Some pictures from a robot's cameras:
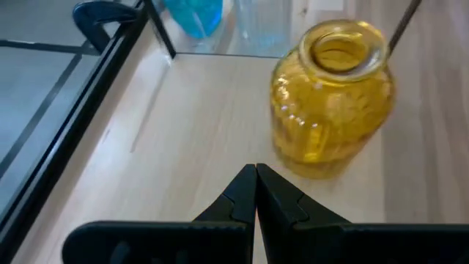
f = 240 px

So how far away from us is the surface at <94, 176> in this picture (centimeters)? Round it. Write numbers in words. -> twenty-five centimetres
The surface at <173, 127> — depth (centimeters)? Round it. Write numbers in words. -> twenty-one centimetres
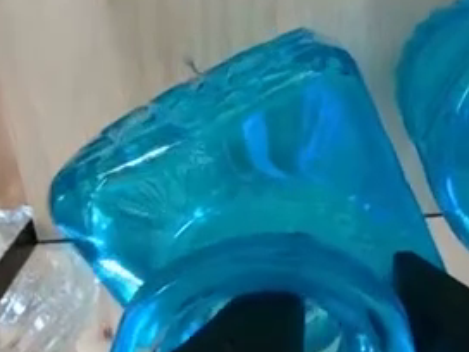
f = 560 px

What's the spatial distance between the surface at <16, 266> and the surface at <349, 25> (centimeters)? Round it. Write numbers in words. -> fourteen centimetres
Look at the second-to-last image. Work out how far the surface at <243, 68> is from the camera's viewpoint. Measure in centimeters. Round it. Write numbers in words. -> twenty-three centimetres
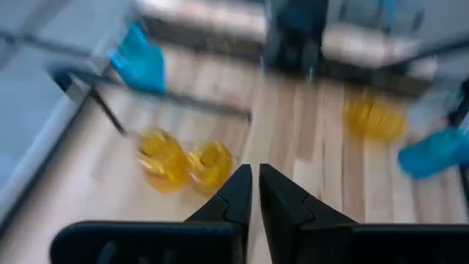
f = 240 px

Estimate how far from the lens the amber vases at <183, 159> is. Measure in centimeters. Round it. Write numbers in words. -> thirty-one centimetres
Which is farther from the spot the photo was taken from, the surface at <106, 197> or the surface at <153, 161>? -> the surface at <106, 197>
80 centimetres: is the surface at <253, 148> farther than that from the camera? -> no
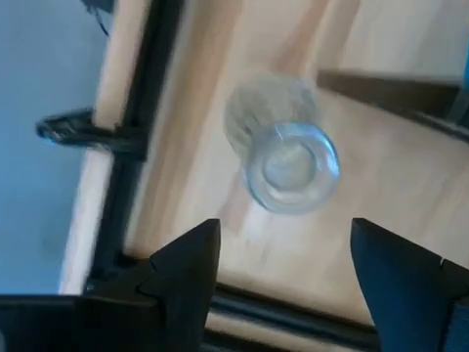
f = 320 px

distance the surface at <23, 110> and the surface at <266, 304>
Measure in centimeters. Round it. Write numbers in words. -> one hundred eleven centimetres
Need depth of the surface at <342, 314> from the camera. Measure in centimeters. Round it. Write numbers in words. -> thirty centimetres
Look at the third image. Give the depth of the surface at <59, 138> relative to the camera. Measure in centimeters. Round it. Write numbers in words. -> forty-two centimetres
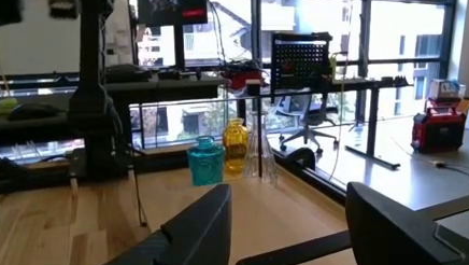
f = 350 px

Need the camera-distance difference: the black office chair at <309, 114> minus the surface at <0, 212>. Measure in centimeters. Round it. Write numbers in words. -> two hundred ninety-seven centimetres
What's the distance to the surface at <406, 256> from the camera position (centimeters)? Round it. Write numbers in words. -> seven centimetres
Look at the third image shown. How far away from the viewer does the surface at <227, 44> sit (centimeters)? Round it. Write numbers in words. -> fifty-five centimetres
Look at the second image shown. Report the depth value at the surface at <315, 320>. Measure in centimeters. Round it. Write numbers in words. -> nine centimetres
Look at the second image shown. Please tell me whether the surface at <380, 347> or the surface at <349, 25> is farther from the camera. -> the surface at <349, 25>
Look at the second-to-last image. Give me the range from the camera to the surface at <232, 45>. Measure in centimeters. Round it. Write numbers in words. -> twenty-three centimetres
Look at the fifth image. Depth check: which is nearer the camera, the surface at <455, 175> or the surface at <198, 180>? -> the surface at <198, 180>
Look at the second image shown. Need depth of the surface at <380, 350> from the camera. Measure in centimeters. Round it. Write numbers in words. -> nine centimetres
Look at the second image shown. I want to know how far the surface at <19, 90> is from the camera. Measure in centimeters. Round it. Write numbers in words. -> twenty centimetres
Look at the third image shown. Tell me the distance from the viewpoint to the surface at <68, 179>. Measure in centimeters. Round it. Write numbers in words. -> forty centimetres
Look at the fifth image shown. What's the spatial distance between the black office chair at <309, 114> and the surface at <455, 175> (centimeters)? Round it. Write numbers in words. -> one hundred forty-five centimetres
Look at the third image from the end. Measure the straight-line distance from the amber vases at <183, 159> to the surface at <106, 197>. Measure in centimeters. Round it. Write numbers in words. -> eighteen centimetres
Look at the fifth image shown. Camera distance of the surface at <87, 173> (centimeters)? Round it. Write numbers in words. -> seventy-two centimetres
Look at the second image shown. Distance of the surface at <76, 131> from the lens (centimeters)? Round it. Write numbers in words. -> twenty centimetres
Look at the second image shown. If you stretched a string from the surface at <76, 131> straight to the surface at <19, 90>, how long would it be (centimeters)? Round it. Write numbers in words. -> two centimetres
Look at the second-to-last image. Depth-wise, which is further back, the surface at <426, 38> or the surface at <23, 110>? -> the surface at <23, 110>
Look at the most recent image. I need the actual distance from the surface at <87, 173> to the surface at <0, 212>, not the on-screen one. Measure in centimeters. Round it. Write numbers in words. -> sixteen centimetres
